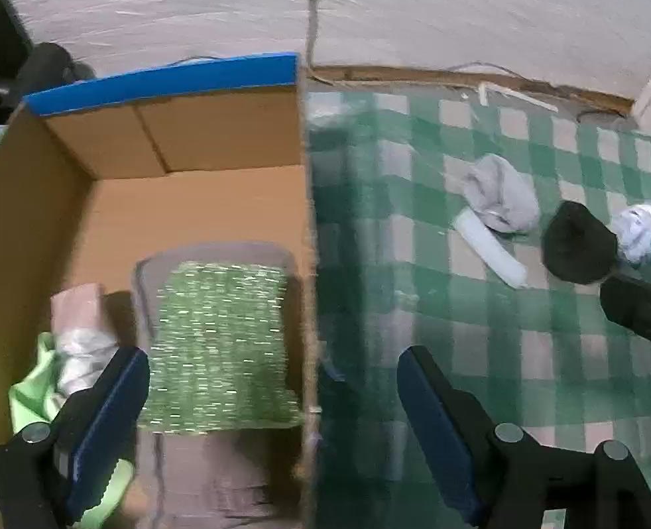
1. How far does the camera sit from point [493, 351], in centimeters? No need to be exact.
26 cm
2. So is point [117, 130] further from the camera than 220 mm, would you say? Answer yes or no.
yes
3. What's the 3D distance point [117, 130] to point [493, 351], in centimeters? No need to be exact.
32 cm
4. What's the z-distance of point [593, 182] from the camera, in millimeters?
324 mm
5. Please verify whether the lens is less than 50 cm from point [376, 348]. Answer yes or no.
yes
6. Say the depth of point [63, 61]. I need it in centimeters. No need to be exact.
71 cm
